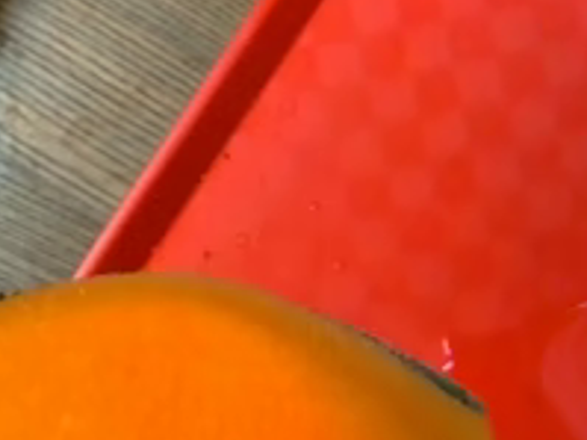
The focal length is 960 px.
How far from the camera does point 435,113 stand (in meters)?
0.279

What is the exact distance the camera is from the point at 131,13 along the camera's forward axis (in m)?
0.272

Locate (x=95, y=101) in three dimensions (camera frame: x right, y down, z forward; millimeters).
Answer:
(-56, -33, 269)

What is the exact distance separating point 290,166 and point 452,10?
6.3cm

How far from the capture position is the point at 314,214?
272 mm

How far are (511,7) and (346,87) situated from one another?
5.2cm

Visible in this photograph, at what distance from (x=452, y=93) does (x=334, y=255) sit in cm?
5.6

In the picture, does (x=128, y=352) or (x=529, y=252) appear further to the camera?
(x=529, y=252)

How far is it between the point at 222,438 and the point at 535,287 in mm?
206

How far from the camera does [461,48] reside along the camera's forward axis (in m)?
0.281

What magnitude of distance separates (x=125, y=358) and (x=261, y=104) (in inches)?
7.34

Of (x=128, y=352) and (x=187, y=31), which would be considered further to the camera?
(x=187, y=31)

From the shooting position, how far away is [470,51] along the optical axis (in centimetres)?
28.1

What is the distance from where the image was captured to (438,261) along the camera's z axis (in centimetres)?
27.6

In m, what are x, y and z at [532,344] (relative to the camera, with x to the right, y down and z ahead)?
(0.066, 0.035, 0.278)

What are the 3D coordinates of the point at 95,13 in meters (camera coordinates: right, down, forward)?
(-0.056, -0.058, 0.271)

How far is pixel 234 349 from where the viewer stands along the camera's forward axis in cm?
9.1

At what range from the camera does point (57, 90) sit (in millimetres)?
268

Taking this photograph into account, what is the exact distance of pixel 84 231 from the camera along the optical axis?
0.266 m

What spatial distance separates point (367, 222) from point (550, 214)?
2.03 inches
